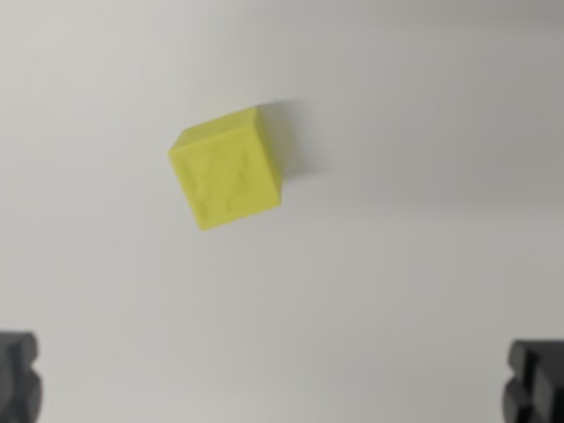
Q1. Give the depth of the small yellow cube @ column 227, row 168 relative to the camera. No need to be exact. Tell me briefly.
A1. Roughly 351 mm from the viewpoint.

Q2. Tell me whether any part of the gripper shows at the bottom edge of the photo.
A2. Yes, it does.

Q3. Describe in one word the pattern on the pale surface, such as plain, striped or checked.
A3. Plain

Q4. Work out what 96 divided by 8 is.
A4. 12

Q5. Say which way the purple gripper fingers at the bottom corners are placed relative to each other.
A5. They're black, not purple; one left, one right.

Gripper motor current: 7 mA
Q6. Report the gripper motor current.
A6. 7 mA

